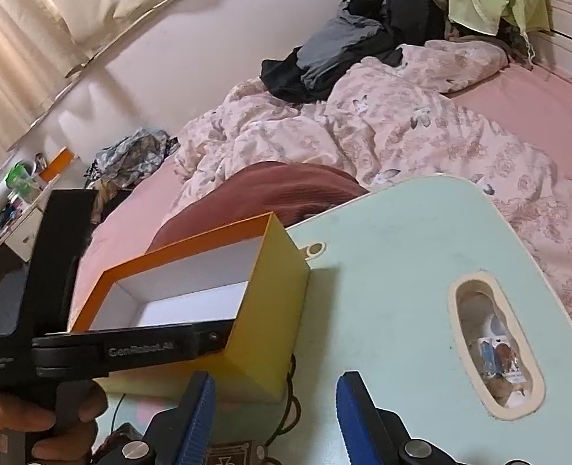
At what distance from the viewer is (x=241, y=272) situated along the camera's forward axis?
32.9cm

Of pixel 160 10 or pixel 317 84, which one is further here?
pixel 160 10

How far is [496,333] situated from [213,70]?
141.8 cm

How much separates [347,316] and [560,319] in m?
0.151

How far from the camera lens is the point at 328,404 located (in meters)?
0.206

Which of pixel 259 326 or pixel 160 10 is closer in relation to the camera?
pixel 259 326

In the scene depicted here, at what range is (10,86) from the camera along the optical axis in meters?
1.183

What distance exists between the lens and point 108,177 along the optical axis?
1.412 metres

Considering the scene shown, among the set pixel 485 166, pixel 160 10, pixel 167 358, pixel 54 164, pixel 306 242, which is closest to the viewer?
pixel 167 358

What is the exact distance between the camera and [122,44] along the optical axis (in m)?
1.238

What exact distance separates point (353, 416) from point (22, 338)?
0.492ft

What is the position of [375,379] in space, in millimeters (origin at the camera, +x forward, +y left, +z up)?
(204, -57, -89)

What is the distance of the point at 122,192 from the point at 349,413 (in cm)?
157.2

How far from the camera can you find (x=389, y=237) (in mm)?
291

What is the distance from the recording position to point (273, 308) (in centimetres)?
24.3

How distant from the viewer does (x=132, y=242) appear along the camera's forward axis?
1035 mm

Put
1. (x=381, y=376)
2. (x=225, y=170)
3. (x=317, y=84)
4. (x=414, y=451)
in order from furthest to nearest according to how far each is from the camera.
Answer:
1. (x=317, y=84)
2. (x=225, y=170)
3. (x=381, y=376)
4. (x=414, y=451)

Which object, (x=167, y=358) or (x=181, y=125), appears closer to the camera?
(x=167, y=358)

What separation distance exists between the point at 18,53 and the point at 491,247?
71.49 inches

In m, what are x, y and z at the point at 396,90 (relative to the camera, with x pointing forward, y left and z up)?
(0.737, -0.247, 0.326)

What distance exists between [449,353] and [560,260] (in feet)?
0.796

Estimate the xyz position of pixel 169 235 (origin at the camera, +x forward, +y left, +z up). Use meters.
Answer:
(0.463, 0.155, -0.001)

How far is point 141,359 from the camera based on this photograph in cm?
14.9
